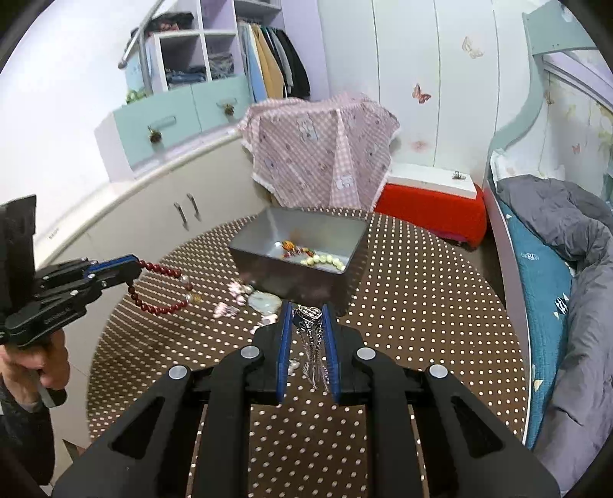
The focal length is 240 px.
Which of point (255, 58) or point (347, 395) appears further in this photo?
point (255, 58)

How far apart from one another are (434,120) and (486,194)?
573mm

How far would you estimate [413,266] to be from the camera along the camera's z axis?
11.61 inches

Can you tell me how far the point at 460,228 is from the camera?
1195 millimetres

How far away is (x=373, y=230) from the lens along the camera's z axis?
0.368 metres

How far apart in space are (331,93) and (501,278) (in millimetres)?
1616

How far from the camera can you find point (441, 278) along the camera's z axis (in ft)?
0.888

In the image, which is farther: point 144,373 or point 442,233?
point 442,233

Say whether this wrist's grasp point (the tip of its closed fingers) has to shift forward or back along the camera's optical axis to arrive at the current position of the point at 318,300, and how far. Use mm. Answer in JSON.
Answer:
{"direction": "forward", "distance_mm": 125}

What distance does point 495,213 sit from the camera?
0.950 metres

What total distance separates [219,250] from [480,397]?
1.360ft

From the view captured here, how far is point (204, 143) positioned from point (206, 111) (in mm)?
161

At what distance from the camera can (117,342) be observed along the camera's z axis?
0.782ft

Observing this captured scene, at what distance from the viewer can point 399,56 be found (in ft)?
3.316

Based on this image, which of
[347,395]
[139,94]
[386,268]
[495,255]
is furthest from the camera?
[495,255]

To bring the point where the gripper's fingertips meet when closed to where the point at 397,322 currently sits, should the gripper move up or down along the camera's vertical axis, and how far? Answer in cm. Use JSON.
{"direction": "down", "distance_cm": 4.2}

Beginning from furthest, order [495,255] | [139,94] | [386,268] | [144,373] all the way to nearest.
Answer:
[495,255], [139,94], [386,268], [144,373]

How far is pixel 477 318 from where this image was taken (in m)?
0.216

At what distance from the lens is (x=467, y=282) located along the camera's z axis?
0.847 feet

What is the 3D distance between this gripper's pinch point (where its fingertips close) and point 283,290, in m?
0.147

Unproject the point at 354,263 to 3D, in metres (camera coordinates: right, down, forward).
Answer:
(0.049, 0.014, 0.237)

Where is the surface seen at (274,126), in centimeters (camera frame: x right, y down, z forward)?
(-14.2, -56.2, 96.8)

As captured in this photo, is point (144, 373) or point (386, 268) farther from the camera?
point (386, 268)

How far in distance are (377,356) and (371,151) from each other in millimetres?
1263

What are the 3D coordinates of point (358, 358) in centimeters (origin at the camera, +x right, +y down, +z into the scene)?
(1.7, 3.4, 6.8)

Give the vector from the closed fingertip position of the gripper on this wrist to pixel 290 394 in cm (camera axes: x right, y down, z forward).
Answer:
(-1.5, 9.8, 6.1)

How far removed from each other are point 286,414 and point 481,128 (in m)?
1.686
